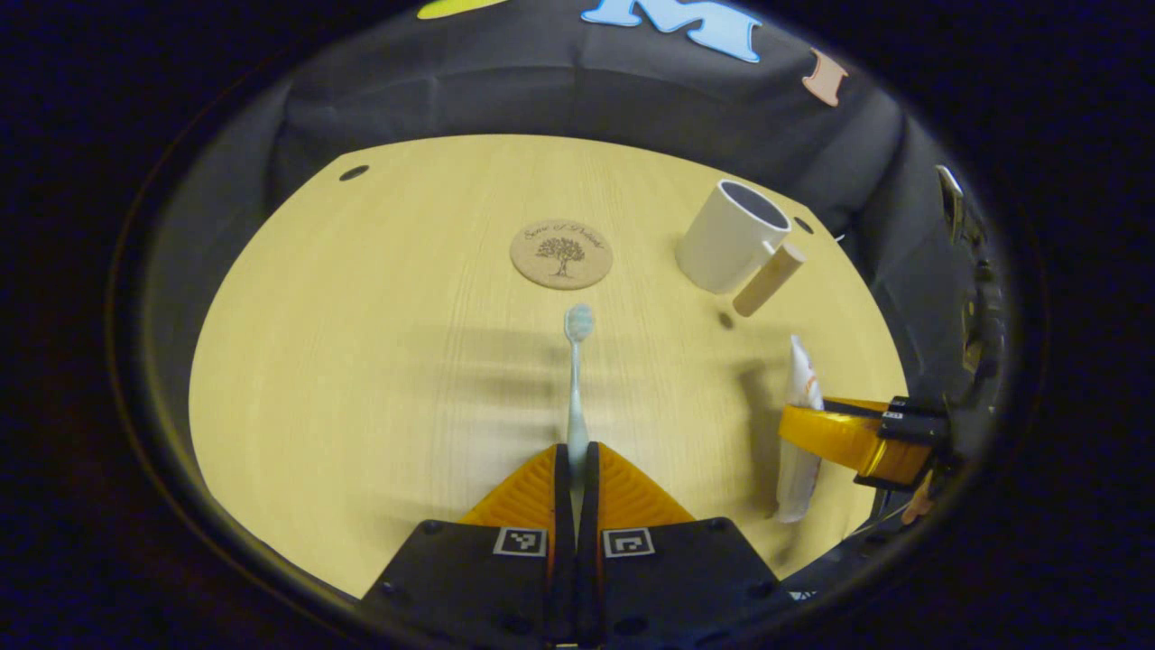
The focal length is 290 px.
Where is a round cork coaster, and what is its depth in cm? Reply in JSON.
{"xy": [559, 251], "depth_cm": 26.2}
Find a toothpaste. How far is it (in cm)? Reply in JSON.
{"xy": [799, 463], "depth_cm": 14.4}
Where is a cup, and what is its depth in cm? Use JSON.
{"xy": [740, 228], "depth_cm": 20.2}
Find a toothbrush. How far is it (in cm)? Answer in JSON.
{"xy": [579, 317], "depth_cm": 17.8}
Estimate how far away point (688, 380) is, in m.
0.22
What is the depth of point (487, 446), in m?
0.17
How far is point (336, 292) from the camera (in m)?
0.20
